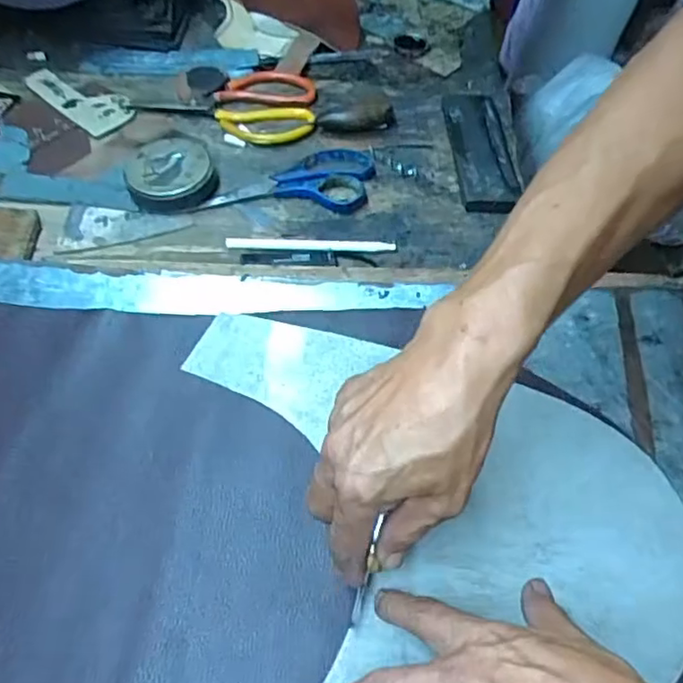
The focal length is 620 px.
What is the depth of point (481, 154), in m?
0.585
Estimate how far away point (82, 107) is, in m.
0.631
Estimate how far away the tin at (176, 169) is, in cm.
55.7
